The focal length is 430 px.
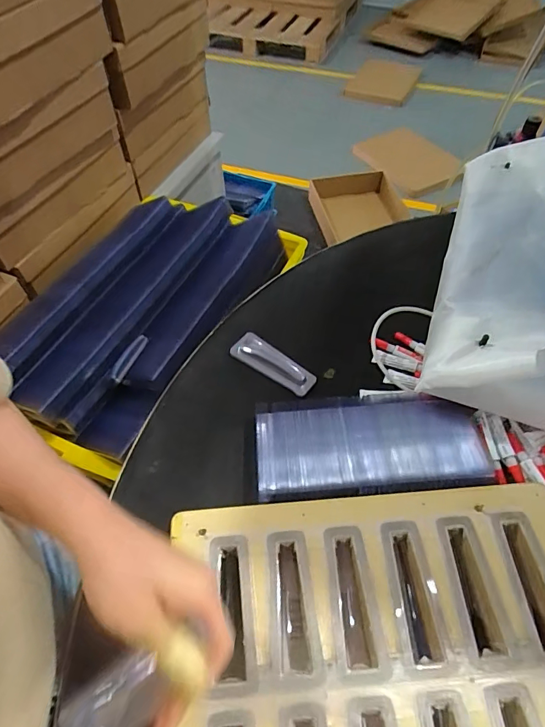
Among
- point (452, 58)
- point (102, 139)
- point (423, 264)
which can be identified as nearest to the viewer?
point (423, 264)

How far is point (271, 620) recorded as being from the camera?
343mm

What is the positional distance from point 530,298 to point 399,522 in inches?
10.88

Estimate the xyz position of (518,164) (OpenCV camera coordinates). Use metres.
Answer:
(0.348, -0.282, 0.614)

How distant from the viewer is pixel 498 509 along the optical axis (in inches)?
15.39

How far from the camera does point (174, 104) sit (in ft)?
3.258

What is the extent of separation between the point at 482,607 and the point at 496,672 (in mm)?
43

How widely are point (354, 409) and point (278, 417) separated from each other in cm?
8.2

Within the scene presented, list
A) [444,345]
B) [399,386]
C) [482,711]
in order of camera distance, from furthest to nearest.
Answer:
[399,386]
[444,345]
[482,711]

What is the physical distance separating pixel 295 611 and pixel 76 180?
80.9 centimetres

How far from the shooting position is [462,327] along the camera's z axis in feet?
1.496

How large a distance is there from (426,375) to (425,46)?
8.509 feet

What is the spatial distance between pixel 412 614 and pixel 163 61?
1.057 m

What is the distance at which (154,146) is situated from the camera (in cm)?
105.8

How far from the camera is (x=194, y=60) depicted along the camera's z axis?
0.937 meters

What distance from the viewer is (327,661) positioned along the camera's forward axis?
0.326 metres

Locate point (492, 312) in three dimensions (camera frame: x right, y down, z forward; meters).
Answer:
(0.232, -0.054, 0.457)

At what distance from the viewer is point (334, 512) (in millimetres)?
389

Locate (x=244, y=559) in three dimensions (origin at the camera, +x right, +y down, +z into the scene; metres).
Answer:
(-0.023, 0.165, 0.366)

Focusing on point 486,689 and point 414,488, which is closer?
point 486,689

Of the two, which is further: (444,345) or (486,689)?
(444,345)

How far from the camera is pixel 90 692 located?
0.869 ft

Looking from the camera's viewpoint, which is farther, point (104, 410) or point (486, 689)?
point (104, 410)
